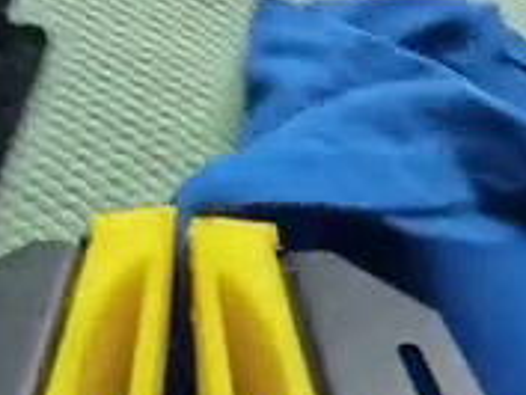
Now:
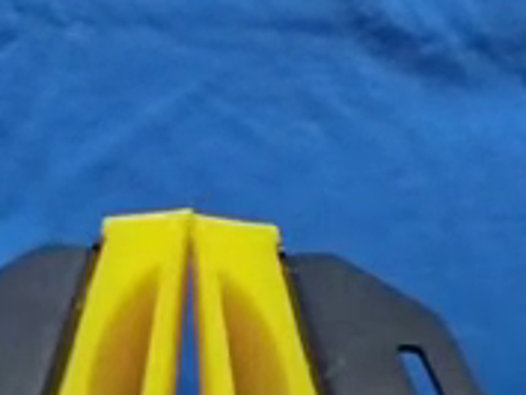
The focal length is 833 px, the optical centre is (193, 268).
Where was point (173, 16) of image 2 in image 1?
out of view
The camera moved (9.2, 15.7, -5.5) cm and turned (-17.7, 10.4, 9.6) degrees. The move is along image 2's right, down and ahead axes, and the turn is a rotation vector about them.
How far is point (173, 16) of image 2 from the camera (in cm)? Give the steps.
In image 1: out of view, so can't triangulate
Depth ≈ 25.4 cm
